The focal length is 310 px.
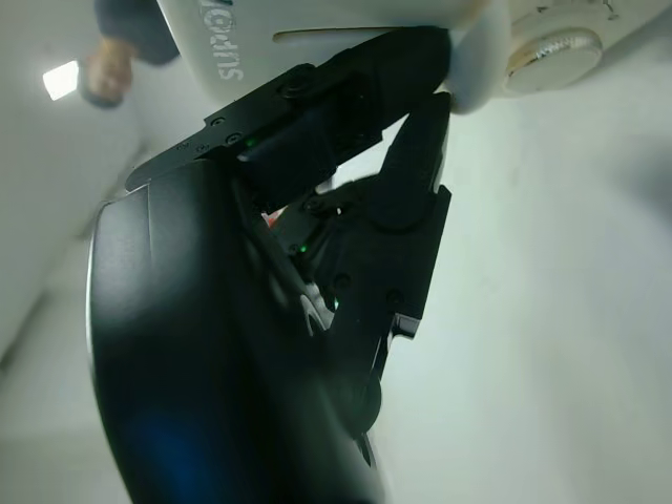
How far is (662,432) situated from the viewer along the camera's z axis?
0.122m

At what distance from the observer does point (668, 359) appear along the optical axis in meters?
0.123
